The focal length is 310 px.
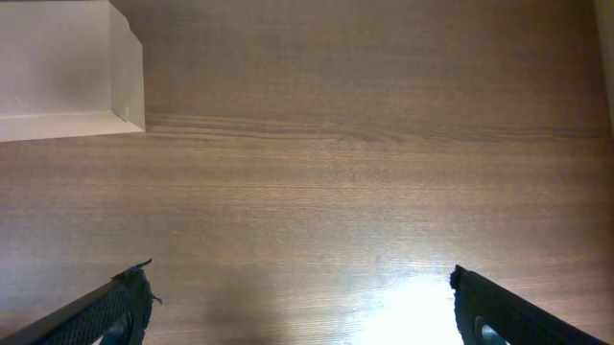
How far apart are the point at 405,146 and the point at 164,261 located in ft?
1.275

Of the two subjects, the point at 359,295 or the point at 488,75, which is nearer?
the point at 359,295

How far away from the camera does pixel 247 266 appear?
0.433m

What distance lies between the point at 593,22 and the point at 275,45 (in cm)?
57.3

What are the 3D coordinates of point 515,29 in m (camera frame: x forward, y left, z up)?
(0.538, -0.369, 0.248)

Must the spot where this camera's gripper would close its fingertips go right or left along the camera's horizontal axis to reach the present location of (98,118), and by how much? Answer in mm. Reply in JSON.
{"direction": "left", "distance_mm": 237}

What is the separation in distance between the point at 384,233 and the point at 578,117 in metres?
0.399

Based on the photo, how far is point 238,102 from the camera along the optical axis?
0.466m

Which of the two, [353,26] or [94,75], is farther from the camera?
[353,26]

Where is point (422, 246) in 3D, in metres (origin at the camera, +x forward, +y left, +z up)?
(0.463, -0.177, -0.113)

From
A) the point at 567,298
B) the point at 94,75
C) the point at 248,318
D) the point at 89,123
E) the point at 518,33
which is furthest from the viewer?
the point at 518,33

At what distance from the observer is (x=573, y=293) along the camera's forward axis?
477mm

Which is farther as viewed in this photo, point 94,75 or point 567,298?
point 567,298

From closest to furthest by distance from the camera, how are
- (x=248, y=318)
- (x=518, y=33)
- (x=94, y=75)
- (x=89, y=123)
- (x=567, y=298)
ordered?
(x=94, y=75) → (x=89, y=123) → (x=248, y=318) → (x=567, y=298) → (x=518, y=33)

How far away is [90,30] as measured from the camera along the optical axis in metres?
0.347

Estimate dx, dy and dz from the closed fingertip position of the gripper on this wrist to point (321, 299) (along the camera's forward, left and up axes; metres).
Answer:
(0.342, -0.025, -0.146)

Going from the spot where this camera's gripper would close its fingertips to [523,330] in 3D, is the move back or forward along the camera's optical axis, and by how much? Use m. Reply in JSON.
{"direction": "back", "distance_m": 0.028}

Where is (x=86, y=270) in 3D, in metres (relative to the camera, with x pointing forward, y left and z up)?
(0.411, 0.290, -0.133)

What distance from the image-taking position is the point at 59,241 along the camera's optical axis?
1.354ft

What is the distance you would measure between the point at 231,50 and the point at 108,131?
21.2 cm

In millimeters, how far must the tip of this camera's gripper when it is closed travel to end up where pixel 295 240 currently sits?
356

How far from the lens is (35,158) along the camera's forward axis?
16.72 inches

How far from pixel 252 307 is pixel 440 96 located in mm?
432

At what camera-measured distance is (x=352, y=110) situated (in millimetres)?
483

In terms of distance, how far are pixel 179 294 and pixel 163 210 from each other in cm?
11.7

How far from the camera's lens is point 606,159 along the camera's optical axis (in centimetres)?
51.8

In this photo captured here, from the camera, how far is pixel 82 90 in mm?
327
